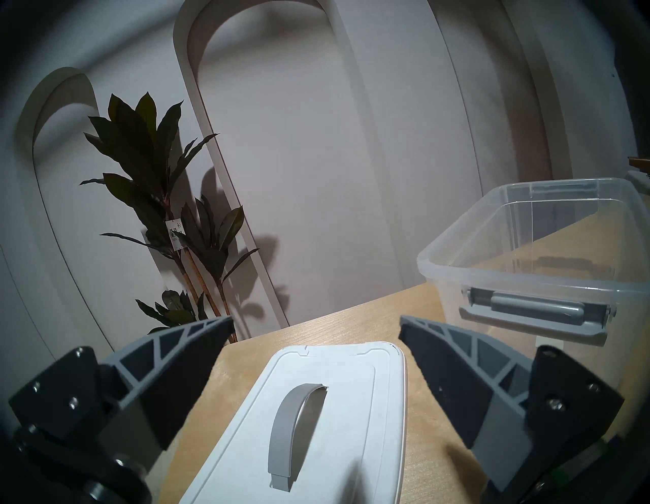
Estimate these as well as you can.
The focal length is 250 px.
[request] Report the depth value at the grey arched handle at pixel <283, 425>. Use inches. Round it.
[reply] That's 9 in.
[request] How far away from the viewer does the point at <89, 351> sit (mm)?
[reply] That's 49 mm.
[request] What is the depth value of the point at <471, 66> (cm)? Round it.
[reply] I'd say 128 cm.
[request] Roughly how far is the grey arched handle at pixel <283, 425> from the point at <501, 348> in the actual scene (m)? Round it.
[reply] Around 0.24 m.
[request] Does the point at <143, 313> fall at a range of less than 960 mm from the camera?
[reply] No
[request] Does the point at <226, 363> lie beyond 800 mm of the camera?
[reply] No
